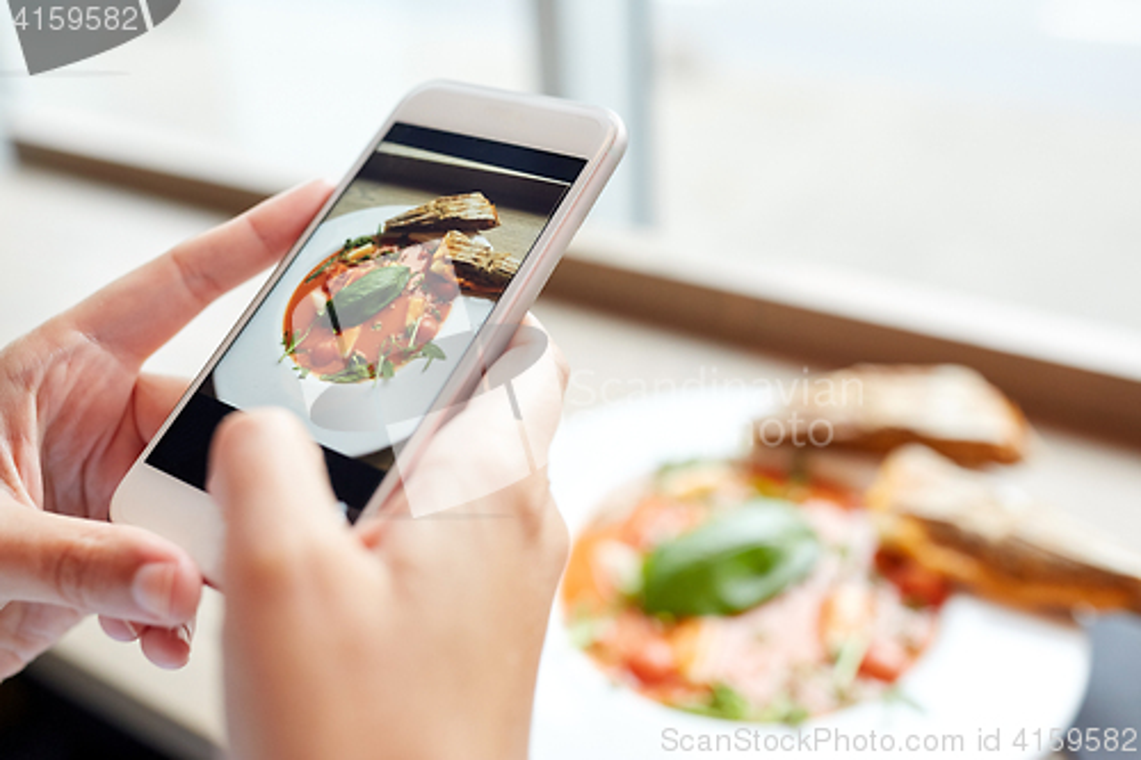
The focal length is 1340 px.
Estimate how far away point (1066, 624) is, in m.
0.411
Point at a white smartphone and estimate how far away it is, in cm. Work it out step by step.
Position in the image: (391, 297)
Edges: (163, 535), (578, 106)
Size in the image = √((578 - 163)² + (535 - 106)²) = 597 px
Real size ≈ 15.1 cm
Distance = focal length × real size / size in the image = 1340 × 15.1 / 597 = 33.9 cm
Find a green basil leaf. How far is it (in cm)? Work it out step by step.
Position in the image: (731, 562)
Edges: (642, 594), (813, 532)
Size in the image = √((813 - 642)² + (594 - 532)²) = 182 px
Real size ≈ 6.0 cm
Distance = focal length × real size / size in the image = 1340 × 6.0 / 182 = 44.2 cm
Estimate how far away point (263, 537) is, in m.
0.256
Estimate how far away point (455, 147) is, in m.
0.357
